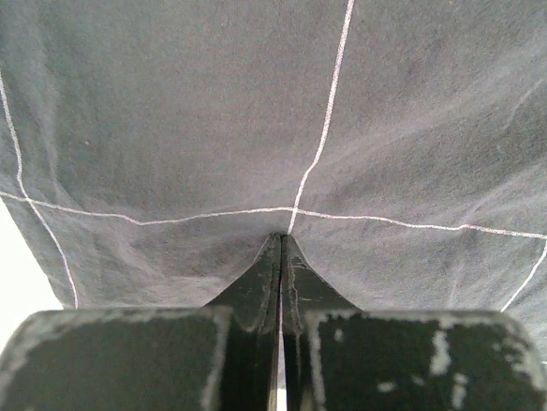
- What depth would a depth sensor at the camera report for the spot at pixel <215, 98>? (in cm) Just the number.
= 11.1
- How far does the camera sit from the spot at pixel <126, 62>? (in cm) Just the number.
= 10.7
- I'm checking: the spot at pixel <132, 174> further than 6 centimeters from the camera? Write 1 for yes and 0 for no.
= 1
